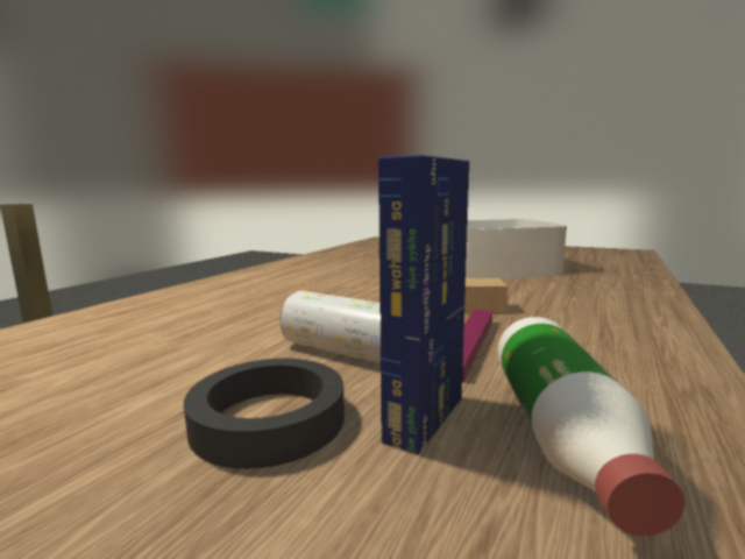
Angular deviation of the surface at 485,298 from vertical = 0°
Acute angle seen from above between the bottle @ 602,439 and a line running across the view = 85°
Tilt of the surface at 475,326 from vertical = 89°
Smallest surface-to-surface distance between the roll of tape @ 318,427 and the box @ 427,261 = 1.2 in
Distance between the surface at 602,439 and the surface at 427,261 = 4.7 in
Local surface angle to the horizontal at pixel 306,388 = 90°
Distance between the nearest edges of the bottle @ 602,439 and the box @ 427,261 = 1.2 in
